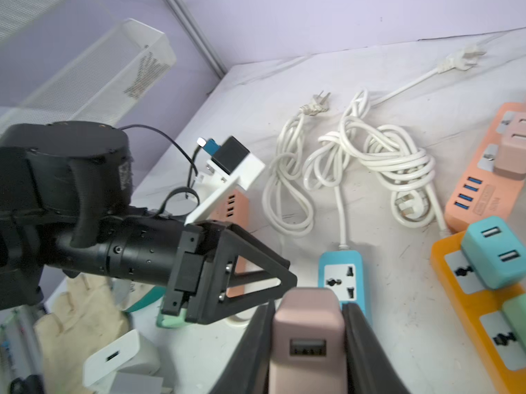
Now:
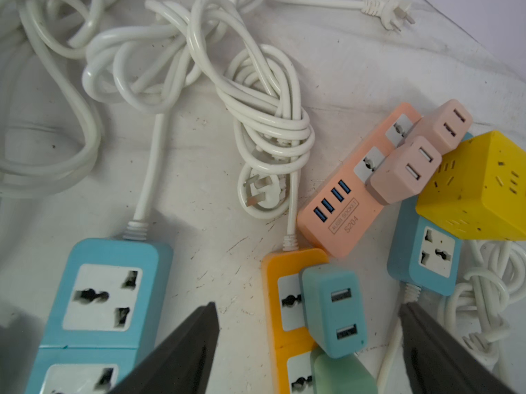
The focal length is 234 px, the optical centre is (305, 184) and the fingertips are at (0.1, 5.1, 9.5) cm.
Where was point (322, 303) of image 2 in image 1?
[478, 244]
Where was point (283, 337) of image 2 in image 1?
[467, 299]
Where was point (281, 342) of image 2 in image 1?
[466, 302]
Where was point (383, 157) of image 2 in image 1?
[498, 145]
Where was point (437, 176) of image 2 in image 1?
out of view
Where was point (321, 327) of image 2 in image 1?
[486, 264]
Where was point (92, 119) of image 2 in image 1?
[308, 201]
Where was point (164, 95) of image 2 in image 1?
[335, 177]
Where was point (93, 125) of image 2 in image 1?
[309, 203]
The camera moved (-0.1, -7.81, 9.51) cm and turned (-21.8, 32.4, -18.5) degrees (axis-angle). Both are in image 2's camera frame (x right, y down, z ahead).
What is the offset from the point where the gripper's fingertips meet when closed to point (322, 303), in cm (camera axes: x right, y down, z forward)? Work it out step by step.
Match in image 1: (478, 244)
Lens distortion: small
Without the rotation = (478, 244) rotated by (21.8, -32.4, 18.5) degrees = (311, 172)
Disparity in y = 172 - 303 = -131 px
Pixels from centre = 172 - 184 = -12 px
Depth = (focal length × move down - pixels from centre × move ahead) / disparity = (234 × (-7.81) - (-12) × 9.51) / (-131) = (-1827.54 - (-114.12)) / (-131) = -1713.42 / (-131) = 13.1 cm
Right of the camera ≈ 1.0 cm
Down from the camera ≈ 6.2 cm
From the fingertips = (right, down, depth) - fingertips = (1.0, 6.2, 13.1) - (0.1, 5.1, 9.5) = (0.9, 1.1, 3.6) cm
Between the fingers? no
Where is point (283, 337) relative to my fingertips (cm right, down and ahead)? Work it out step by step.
Match in image 1: (467, 299)
Lens distortion: small
Without the rotation = (467, 299) rotated by (21.8, -32.4, 18.5) degrees = (288, 208)
Disparity in y = 208 - 337 = -129 px
Pixels from centre = 208 - 184 = 24 px
Depth = (focal length × move down - pixels from centre × move ahead) / disparity = (234 × (-7.81) - 24 × 9.51) / (-129) = (-1827.54 - 228.24) / (-129) = -2055.78 / (-129) = 15.9 cm
Right of the camera ≈ -1.5 cm
Down from the camera ≈ 9.7 cm
From the fingertips = (right, down, depth) - fingertips = (-1.5, 9.7, 15.9) - (0.1, 5.1, 9.5) = (-1.6, 4.6, 6.4) cm
Between the fingers? no
